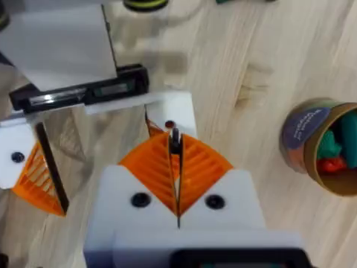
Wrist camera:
Q1. How far apart, point to point, are the surface at (26,35) and the brown bucket seen at (316,130) in cm? Roughly is fine. Number only.
A1. 37

Q2. Which of these two is further from the camera: the surface at (26,35), the brown bucket seen at (316,130)?
A2. brown bucket seen at (316,130)

Q3. How far is the surface at (114,180) from me, looking through this camera in cm? Roughly is fine. Number only.
A3. 15

Q4. camera to the surface at (68,115) distance pls
Report lengths in cm. Roughly is fine. Number only.
A4. 39

Q5. the depth at the surface at (170,38) in cm? Roughly is fine. Number only.
A5. 39

Q6. Compute the depth of the surface at (165,109) in camera coordinates. Report lengths in cm. Roughly is fine. Number only.
A6. 23

Q7. Could you check if the surface at (30,153) is closer to the camera than 10 cm? Answer yes or no.
A7. No.

Q8. Give me the range from the camera to the surface at (258,99). Report lengths in cm. Roughly is fine. Number only.
A8. 44

